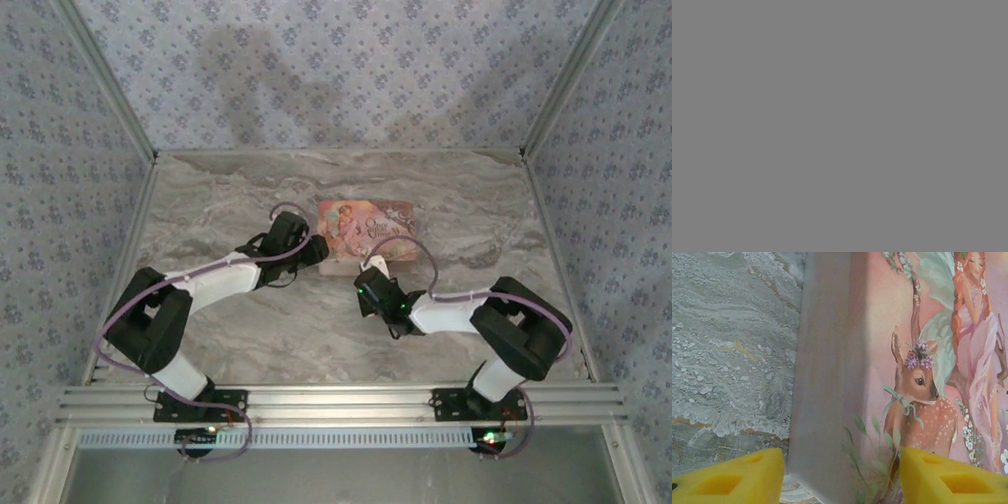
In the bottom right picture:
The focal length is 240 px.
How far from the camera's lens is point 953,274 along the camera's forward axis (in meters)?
0.127

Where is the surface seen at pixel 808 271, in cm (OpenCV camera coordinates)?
(-2.2, -7.4, 16.3)

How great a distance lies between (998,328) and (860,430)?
0.387ft

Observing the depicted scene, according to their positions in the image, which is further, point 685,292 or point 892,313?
point 685,292

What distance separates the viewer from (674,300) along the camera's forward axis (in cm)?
13.1

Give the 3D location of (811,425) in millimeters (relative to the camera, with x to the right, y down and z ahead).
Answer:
(-16, 26, 130)

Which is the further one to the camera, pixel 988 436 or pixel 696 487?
pixel 988 436

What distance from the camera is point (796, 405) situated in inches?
6.08

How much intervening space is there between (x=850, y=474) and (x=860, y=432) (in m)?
0.019

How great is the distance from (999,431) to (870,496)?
9.5 centimetres

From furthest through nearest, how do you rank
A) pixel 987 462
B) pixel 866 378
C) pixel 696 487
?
1. pixel 987 462
2. pixel 866 378
3. pixel 696 487

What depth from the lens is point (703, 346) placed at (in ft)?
0.450

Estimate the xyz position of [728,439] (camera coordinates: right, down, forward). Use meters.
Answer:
(-0.066, 0.037, 0.141)

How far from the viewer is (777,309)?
6.38 inches

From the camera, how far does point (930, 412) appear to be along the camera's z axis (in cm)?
10.9

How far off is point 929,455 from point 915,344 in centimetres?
4.7

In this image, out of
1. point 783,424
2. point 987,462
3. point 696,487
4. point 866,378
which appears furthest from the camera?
point 783,424

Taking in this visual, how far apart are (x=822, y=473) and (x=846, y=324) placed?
0.073m

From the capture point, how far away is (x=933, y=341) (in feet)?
0.374

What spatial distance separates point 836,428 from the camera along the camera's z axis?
10.4 centimetres

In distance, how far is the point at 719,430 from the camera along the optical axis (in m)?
0.139

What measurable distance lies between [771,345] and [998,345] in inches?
5.63

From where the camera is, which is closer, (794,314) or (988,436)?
(988,436)
